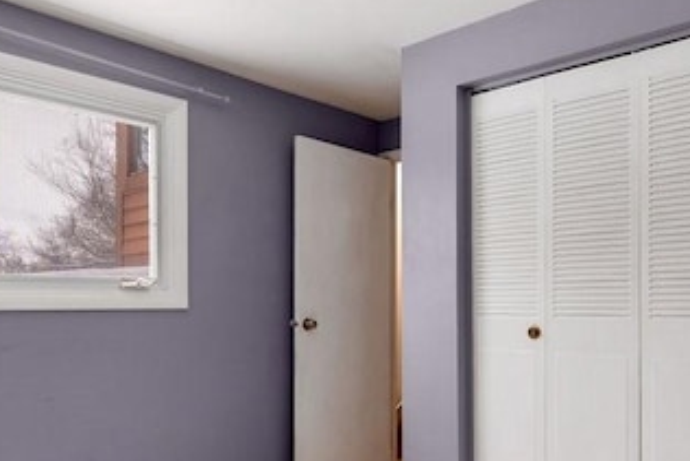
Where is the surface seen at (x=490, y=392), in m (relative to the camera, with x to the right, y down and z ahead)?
(0.60, 0.67, 2.65)

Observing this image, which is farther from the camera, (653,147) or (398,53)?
(398,53)

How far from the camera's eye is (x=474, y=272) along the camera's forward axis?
275cm

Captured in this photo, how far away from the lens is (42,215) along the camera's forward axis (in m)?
2.88

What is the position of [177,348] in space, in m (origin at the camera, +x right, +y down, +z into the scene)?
(-0.76, 0.56, 3.19)

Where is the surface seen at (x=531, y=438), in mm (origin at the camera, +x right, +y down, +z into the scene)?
(733, 812, 2478)

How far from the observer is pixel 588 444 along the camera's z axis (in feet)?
7.51

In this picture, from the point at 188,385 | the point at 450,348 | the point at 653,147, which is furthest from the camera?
the point at 188,385

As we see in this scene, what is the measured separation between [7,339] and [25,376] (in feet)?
0.52

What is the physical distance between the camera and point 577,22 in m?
2.39

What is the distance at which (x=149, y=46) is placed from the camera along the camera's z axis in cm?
322

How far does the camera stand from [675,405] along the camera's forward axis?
6.74 ft

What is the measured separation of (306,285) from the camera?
3626mm

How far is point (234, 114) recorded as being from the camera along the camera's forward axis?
11.6 feet

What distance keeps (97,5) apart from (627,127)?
2047mm

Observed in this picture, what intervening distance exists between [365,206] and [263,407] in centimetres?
130

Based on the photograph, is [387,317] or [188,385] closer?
[188,385]

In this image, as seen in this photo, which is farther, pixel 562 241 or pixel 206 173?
pixel 206 173

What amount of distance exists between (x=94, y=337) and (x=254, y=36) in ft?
4.75

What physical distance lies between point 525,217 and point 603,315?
1.67 ft

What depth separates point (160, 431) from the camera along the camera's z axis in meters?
3.08

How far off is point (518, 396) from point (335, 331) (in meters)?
1.41

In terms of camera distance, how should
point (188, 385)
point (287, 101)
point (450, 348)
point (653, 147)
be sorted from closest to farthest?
point (653, 147) < point (450, 348) < point (188, 385) < point (287, 101)
